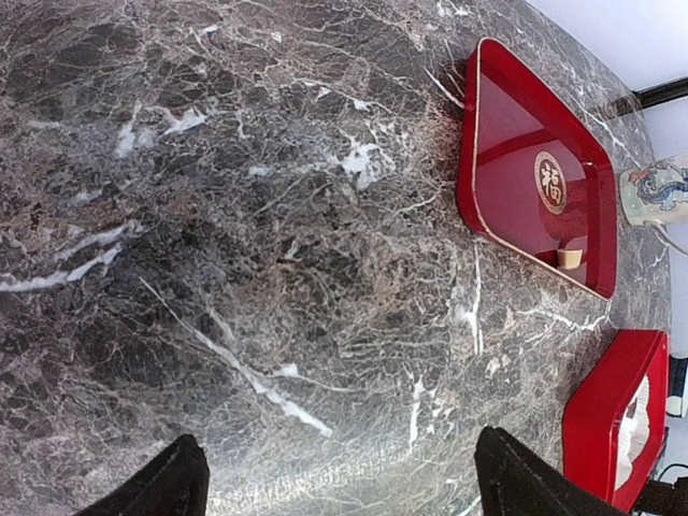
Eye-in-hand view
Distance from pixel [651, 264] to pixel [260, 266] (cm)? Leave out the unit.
59.7

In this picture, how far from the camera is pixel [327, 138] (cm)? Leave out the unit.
18.3

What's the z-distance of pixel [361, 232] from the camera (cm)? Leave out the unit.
18.8

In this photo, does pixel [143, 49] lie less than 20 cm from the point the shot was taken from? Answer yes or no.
Yes.

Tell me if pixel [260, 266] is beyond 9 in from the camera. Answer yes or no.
No.

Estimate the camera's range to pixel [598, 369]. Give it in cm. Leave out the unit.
29.5

